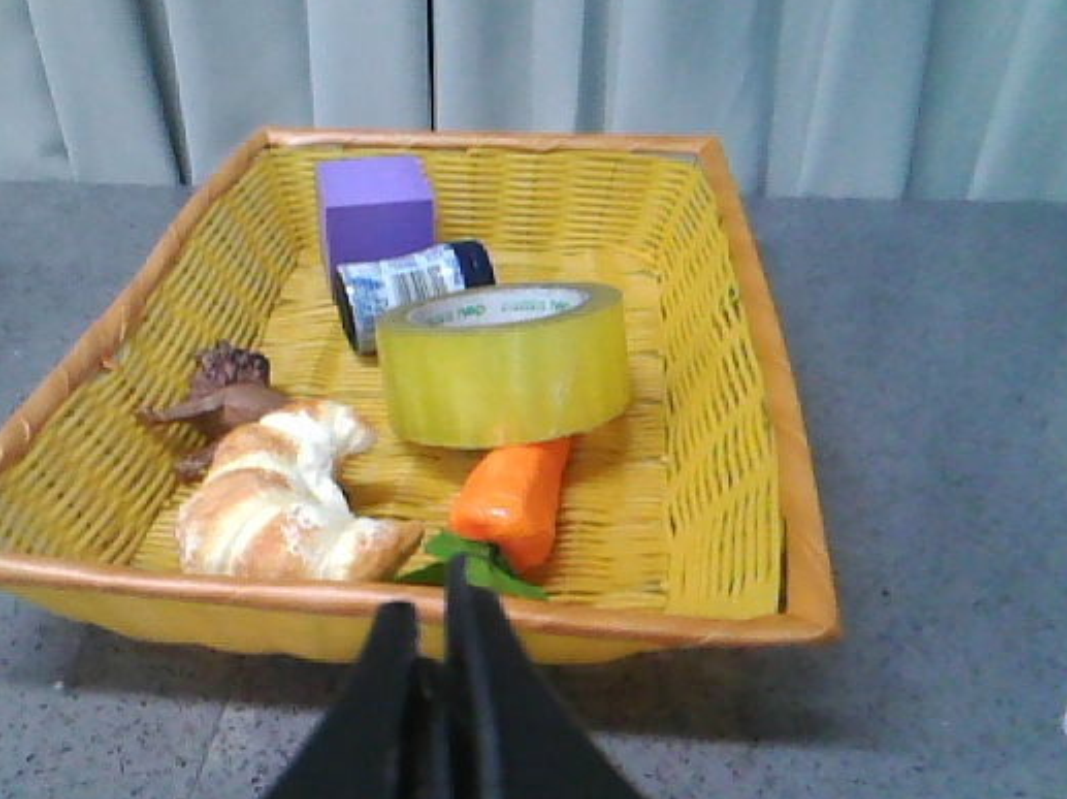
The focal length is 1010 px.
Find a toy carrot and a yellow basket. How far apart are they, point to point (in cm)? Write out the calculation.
Toy carrot: pixel (506, 502), depth ≈ 37.0 cm
Yellow basket: pixel (690, 544), depth ≈ 38.8 cm
Gap across the image ≈ 7.3 cm
Depth gap = 38.8 - 37.0 = 1.8 cm
Distance = sqrt(gap across the image^2 + depth gap^2) = sqrt(7.3^2 + 1.8^2) = 7.5 cm
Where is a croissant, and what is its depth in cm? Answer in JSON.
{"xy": [269, 515], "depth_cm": 35.2}
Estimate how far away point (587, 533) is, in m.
0.414
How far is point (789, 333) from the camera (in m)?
0.569
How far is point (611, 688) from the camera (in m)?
0.359
